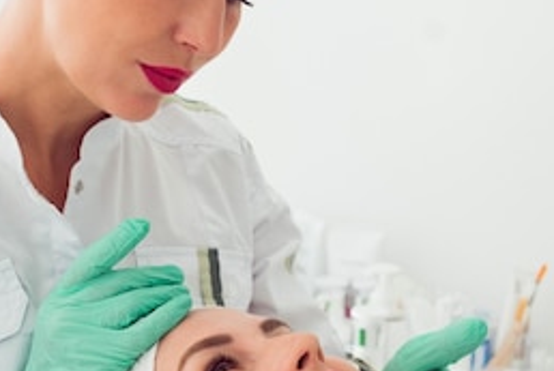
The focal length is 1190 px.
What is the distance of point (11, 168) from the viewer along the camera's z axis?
1126 mm

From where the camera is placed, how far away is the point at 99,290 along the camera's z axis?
3.49ft

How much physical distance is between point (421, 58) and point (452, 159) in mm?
168

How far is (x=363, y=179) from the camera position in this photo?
6.60 feet

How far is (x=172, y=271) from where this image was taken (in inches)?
44.9

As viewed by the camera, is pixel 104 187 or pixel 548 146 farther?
pixel 548 146

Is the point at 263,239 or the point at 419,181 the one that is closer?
the point at 263,239

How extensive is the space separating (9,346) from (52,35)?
0.29 metres

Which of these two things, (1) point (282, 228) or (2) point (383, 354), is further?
(2) point (383, 354)

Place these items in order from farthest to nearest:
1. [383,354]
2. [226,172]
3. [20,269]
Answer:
1. [383,354]
2. [226,172]
3. [20,269]

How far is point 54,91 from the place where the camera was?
45.9 inches

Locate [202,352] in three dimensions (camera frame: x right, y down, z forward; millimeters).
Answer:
(-68, 155, 1096)

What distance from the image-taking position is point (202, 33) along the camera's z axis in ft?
3.40

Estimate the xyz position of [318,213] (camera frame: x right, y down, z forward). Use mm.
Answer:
(71, 48, 2060)

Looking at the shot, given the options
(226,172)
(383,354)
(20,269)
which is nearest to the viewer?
(20,269)

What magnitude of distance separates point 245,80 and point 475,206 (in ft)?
1.50

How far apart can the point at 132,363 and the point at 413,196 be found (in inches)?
38.7

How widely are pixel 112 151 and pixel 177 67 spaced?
0.20m

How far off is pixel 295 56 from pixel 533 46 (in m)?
0.40

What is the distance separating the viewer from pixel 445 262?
197 centimetres

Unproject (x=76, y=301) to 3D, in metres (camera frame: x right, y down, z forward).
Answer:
(-0.18, 0.10, 1.06)

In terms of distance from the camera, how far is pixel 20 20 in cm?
114

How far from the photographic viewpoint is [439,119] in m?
1.94
